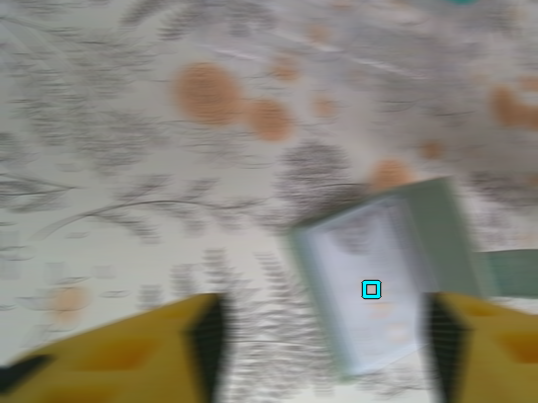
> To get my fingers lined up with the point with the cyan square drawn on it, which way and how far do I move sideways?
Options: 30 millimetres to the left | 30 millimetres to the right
30 millimetres to the right
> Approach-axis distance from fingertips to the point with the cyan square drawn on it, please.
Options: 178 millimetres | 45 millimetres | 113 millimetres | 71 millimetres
113 millimetres
